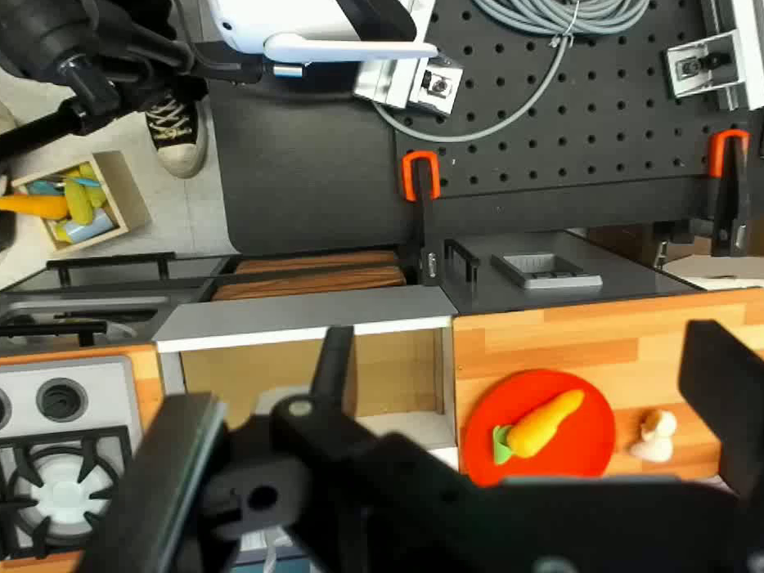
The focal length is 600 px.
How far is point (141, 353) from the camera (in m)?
0.693
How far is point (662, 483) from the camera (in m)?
0.098
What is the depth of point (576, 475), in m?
0.755
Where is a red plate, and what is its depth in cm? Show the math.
Pixel: (583, 440)
Edges: (460, 431), (614, 419)
Size in pixels = √((614 − 460)² + (431 − 419)²) = 154 px
Real size ≈ 19.5 cm
Depth = focal length × real size ÷ size in pixels = 600 × 19.5 ÷ 154 = 76.0 cm
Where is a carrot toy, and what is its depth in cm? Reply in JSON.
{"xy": [546, 423], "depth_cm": 72.6}
